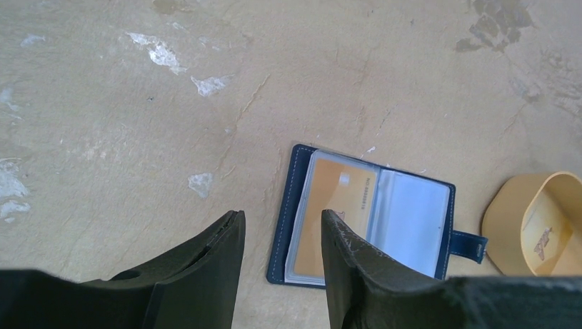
Camera distance of point (15, 153)?
7.2 in
I want to know how far point (565, 158) is from the camera.
12.8 in
Depth to point (380, 267), please.
3.1 in
Looking at this photo, would you say point (362, 36) is nearer to the camera than point (578, 56)? Reply YES or NO.
YES
I'd like the distance from the camera to point (156, 35).
8.3 in
Check whether the distance from the camera to point (155, 198) exceeds 10 in. Reply YES or NO.
NO
Quick check: how far is point (578, 56) from point (380, 267)?
17.0 in
